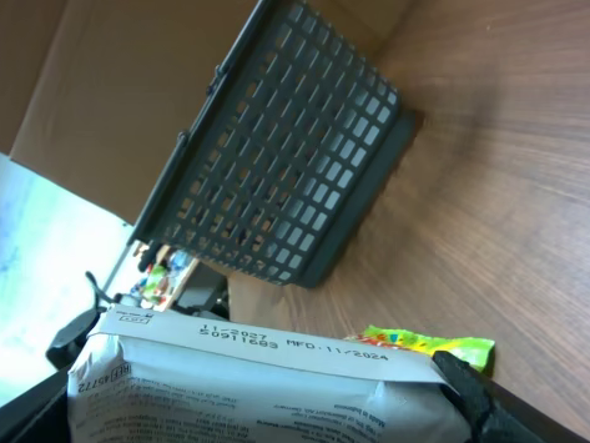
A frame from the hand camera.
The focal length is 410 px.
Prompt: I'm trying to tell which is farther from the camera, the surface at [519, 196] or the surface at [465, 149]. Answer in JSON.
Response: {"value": "surface at [465, 149]"}

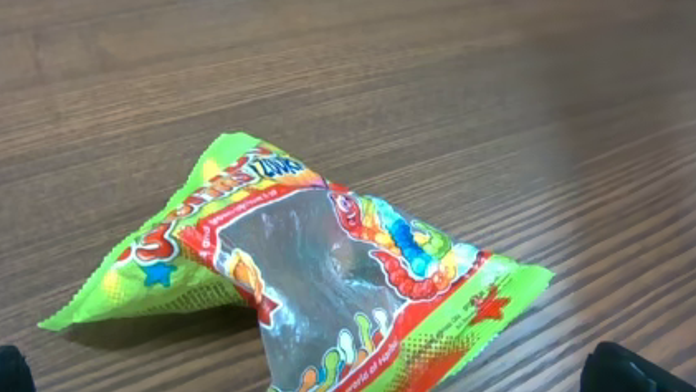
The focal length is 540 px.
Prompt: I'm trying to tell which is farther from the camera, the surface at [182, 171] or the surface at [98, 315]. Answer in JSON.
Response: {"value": "surface at [182, 171]"}

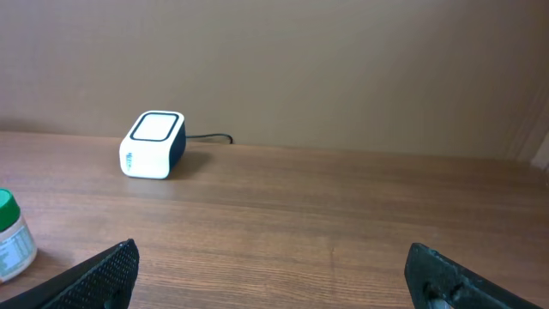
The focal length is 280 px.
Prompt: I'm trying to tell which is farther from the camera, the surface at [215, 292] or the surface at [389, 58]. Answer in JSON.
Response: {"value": "surface at [389, 58]"}

